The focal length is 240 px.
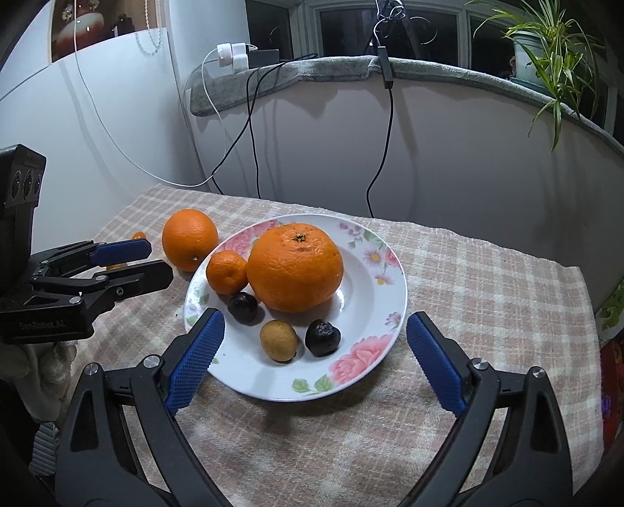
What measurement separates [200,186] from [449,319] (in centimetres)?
65.7

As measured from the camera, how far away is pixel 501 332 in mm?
153

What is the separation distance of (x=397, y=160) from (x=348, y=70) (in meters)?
0.172

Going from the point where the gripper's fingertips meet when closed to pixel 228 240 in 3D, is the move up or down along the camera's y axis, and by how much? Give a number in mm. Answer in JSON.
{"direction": "up", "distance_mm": 43}

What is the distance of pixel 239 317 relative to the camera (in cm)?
18.5

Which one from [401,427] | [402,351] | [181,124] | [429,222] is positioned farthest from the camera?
[181,124]

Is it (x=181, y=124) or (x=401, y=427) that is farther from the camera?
(x=181, y=124)

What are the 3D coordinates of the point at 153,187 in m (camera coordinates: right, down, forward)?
(-0.365, -0.134, 0.449)

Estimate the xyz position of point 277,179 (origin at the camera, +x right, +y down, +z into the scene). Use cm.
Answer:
(-8.0, -14.6, 51.2)

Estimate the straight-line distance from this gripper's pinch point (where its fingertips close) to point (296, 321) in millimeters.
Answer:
65

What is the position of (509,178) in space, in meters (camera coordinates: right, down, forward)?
(0.320, -0.113, 0.286)

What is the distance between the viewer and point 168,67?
1.234ft

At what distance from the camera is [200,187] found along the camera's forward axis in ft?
1.996

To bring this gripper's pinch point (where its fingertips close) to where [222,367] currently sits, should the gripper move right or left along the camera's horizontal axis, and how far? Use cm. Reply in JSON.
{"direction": "left", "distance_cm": 6.2}

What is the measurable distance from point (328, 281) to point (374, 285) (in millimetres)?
42

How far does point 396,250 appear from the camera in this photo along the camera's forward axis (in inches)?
9.56

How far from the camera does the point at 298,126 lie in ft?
1.336

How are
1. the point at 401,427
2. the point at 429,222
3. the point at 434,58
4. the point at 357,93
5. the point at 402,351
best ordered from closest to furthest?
the point at 401,427 → the point at 402,351 → the point at 357,93 → the point at 429,222 → the point at 434,58

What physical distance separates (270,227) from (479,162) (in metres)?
0.335

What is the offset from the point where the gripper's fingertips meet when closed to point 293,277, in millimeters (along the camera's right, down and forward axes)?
(-15, -16, 30)

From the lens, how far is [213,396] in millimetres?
144

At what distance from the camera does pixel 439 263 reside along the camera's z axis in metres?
0.222

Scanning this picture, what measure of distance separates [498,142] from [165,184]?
693 mm

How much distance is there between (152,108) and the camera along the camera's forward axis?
39.2cm

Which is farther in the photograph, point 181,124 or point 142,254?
point 181,124

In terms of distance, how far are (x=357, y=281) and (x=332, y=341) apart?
0.063 metres

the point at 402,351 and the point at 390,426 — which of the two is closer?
the point at 390,426
